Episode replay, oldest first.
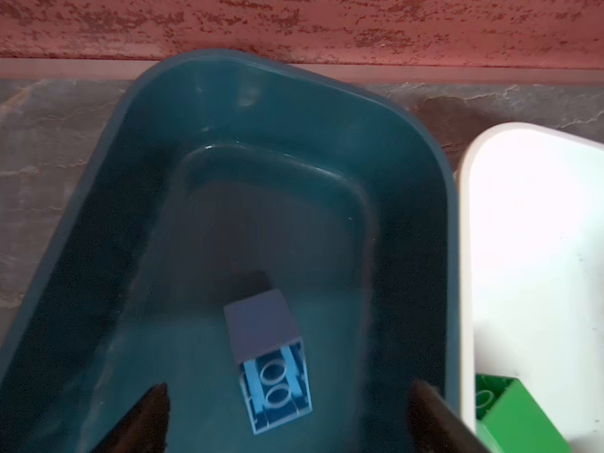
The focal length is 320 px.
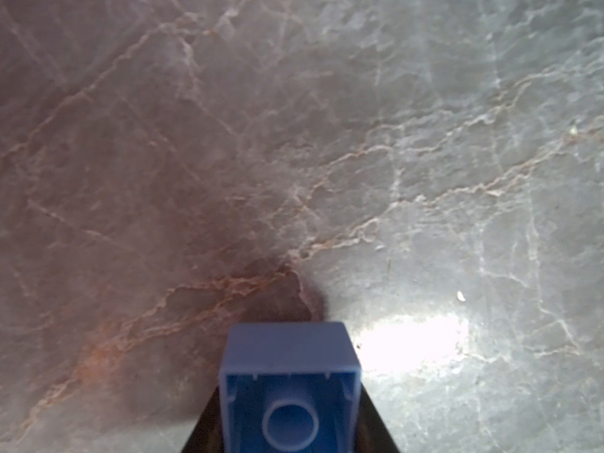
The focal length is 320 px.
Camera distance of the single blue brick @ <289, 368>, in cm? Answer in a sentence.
The camera sees the single blue brick @ <289, 368> at a depth of 7.3cm.
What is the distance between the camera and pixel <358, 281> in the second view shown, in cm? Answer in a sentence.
The picture puts pixel <358, 281> in the second view shown at a depth of 9.5cm.
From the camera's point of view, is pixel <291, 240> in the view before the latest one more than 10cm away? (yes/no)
Yes
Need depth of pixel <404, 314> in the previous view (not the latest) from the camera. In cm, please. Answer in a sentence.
The distance from the camera to pixel <404, 314> in the previous view (not the latest) is 17.0cm.
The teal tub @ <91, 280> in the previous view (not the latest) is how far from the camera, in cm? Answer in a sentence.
By my estimate, the teal tub @ <91, 280> in the previous view (not the latest) is 13.9cm from the camera.
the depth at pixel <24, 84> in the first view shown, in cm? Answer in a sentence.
Along the camera's viewing axis, pixel <24, 84> in the first view shown is 19.9cm out.
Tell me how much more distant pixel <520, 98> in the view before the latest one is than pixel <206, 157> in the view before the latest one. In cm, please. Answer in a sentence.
Measured from the camera, pixel <520, 98> in the view before the latest one sits behind pixel <206, 157> in the view before the latest one by 8.6cm.
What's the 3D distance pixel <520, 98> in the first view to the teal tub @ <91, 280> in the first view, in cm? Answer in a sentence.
The vector from pixel <520, 98> in the first view to the teal tub @ <91, 280> in the first view has a length of 34.6cm.
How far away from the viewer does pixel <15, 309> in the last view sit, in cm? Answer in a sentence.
The estimated depth of pixel <15, 309> in the last view from the camera is 8.5cm.
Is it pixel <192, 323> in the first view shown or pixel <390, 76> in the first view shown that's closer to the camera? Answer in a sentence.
Between pixel <192, 323> in the first view shown and pixel <390, 76> in the first view shown, the one that comes first in depth is pixel <192, 323> in the first view shown.
